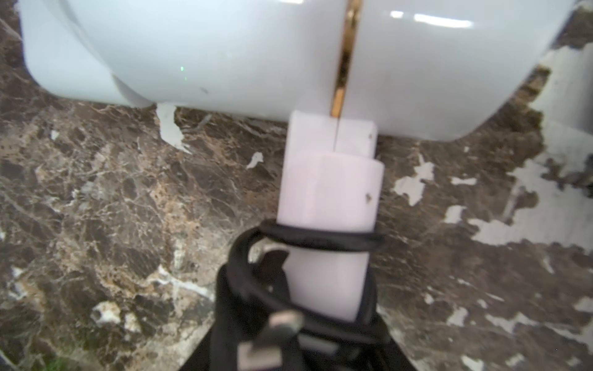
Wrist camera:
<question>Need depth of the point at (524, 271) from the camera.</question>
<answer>About 10.2 cm.</answer>
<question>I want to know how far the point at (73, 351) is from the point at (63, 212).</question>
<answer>About 7.2 cm.</answer>
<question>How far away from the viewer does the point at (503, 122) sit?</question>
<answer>About 10.1 cm.</answer>
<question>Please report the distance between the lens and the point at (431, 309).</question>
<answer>About 10.4 cm.</answer>
